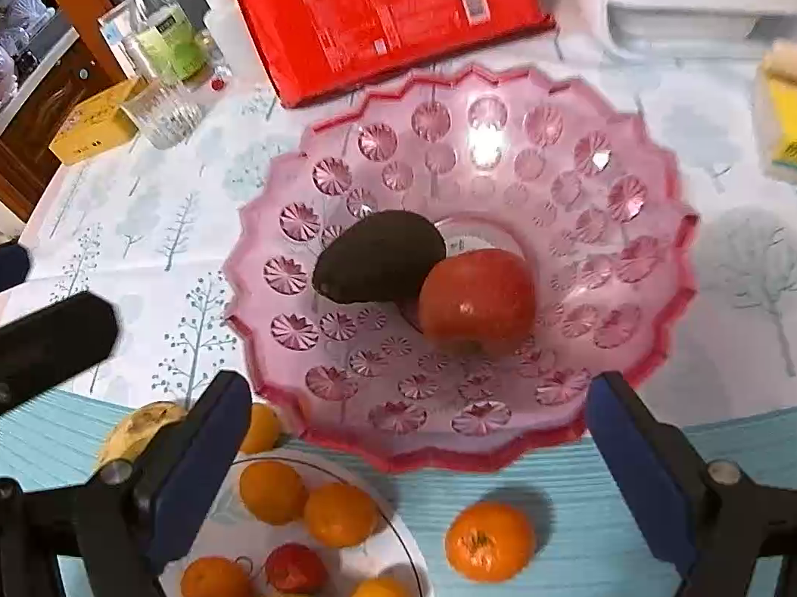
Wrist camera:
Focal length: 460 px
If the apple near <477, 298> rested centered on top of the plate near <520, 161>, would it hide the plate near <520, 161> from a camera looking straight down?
No
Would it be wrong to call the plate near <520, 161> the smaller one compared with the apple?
Yes
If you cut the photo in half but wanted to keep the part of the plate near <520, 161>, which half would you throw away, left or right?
Left
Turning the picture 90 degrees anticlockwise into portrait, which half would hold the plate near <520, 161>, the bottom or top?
Top
